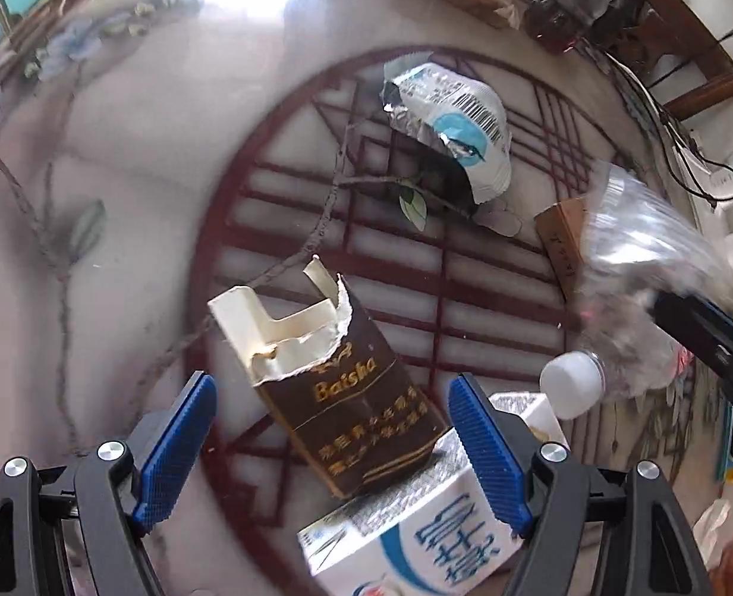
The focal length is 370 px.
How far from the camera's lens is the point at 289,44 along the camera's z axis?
0.179 meters

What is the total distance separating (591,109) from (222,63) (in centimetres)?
33.2

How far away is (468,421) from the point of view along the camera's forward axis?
99 mm

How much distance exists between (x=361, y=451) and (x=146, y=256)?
0.376 ft

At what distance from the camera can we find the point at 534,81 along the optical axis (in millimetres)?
251

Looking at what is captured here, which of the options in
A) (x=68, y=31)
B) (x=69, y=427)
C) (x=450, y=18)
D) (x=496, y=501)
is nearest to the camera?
(x=496, y=501)

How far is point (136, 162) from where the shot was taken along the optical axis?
0.137 m

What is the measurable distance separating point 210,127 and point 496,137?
0.473 ft

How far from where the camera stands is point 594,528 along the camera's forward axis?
175mm

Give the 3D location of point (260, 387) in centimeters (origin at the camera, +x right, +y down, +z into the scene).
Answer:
(-3.2, 2.8, 10.7)

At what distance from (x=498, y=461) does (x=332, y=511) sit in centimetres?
8.5

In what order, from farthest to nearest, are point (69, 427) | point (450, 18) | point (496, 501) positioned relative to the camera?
1. point (450, 18)
2. point (69, 427)
3. point (496, 501)

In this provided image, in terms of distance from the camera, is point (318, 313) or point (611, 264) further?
point (318, 313)

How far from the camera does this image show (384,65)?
0.197 m

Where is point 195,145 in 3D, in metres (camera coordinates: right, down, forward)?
(-0.080, -0.072, 0.148)

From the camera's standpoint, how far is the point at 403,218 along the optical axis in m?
0.173

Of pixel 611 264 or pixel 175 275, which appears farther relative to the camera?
pixel 175 275

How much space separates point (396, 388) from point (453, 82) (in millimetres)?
160

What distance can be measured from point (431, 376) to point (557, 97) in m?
0.274

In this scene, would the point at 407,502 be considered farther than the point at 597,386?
No

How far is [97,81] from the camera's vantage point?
137 mm

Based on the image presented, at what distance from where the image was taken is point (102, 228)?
127 millimetres

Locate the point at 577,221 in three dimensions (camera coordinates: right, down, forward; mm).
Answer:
(124, -43, 184)
